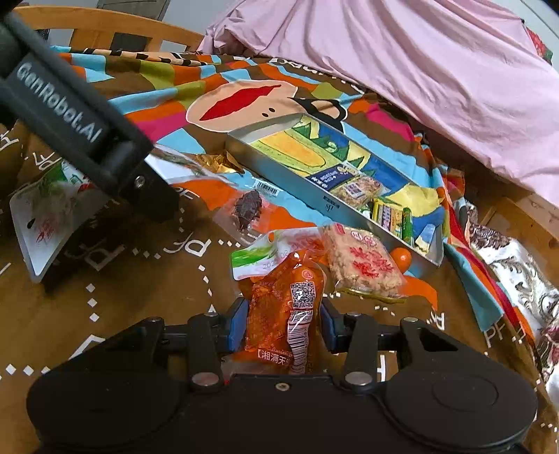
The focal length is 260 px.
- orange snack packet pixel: <279, 310>
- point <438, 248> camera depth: 34.7 cm
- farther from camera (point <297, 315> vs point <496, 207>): Point <496, 207>
